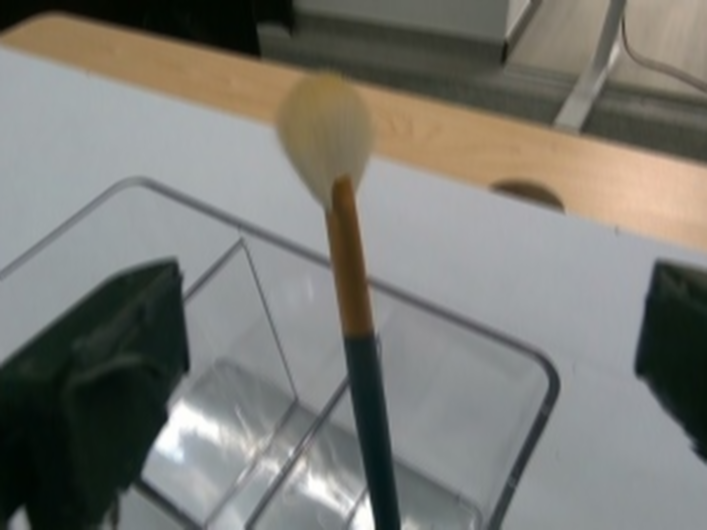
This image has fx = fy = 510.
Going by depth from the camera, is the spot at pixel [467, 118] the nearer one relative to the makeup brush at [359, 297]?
nope

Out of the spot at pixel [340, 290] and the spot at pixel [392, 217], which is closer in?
The closer one is the spot at pixel [340, 290].

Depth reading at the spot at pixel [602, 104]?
Maybe 148.6 cm.

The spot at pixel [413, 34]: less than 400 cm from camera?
yep

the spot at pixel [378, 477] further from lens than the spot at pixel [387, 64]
nope

